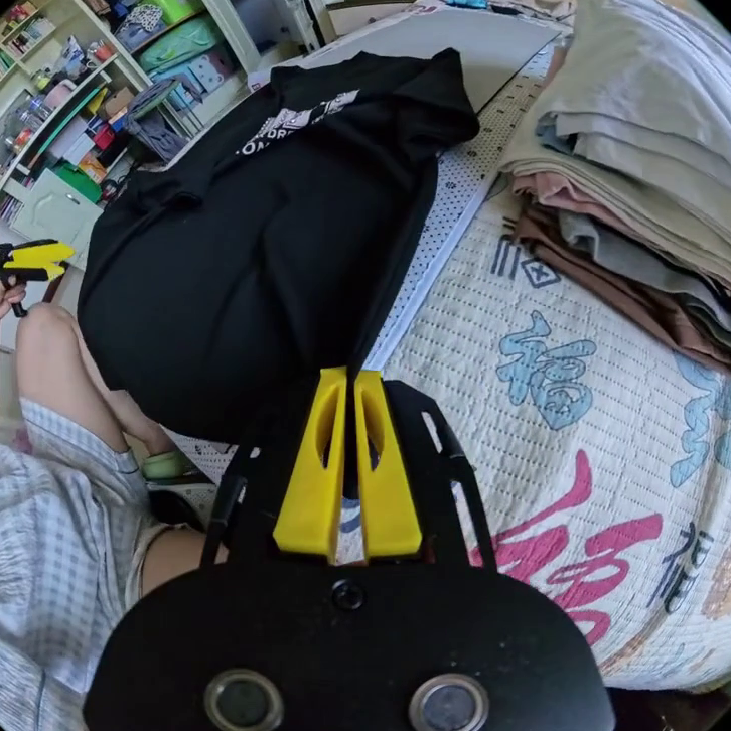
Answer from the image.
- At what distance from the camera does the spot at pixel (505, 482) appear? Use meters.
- ~0.240 m
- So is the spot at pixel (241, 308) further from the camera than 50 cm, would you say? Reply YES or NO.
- NO
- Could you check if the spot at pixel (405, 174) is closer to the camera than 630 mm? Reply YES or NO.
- YES
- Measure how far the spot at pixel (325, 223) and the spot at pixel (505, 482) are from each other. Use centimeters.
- ~35.5 cm
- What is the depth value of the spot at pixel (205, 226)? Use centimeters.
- ~36.5 cm
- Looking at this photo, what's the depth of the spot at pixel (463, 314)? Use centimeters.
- ~28.9 cm
